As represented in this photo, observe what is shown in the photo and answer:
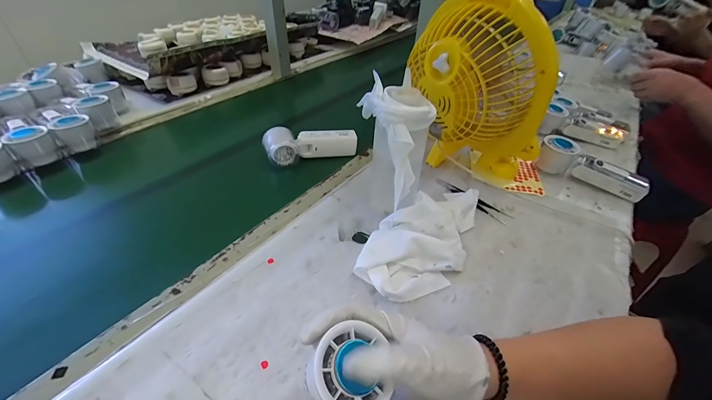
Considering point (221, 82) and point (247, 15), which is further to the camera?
point (247, 15)

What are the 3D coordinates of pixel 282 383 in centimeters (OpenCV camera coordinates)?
(-6.7, 16.7, 28.0)

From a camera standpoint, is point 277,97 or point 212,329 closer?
point 212,329

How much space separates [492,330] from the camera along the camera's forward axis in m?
0.323

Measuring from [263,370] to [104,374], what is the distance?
0.466 ft

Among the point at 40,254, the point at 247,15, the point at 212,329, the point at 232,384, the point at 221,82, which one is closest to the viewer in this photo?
the point at 232,384

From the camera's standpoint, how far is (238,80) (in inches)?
33.52

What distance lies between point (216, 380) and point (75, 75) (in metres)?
0.881

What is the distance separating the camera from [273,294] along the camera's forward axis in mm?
352

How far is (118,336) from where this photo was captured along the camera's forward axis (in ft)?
1.034

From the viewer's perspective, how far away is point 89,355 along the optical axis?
30.1 cm

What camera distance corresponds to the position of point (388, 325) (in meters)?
0.235

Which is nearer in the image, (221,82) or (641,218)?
(221,82)

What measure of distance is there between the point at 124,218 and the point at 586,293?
850 millimetres

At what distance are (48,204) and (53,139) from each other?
123 mm

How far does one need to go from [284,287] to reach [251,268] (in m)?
0.049

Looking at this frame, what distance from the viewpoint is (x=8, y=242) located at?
0.528 metres

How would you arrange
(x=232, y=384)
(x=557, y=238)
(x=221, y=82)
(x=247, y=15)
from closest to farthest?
(x=232, y=384), (x=557, y=238), (x=221, y=82), (x=247, y=15)

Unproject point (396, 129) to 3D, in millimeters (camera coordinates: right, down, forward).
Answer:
(47, -81, 353)

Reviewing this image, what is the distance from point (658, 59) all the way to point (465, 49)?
963 mm

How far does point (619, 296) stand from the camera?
35.8 cm

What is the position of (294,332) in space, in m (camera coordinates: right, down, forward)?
(-0.064, 0.137, 0.316)

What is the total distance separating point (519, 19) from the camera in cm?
40.5
